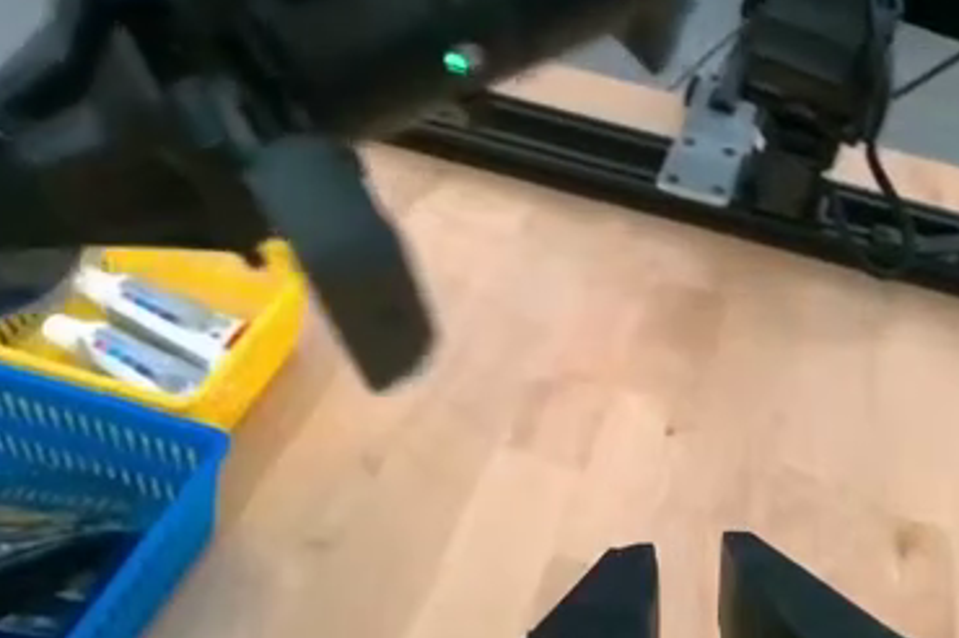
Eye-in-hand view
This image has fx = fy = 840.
Are my finger tips less than 19 cm off from the white cap at 66,330? -> No
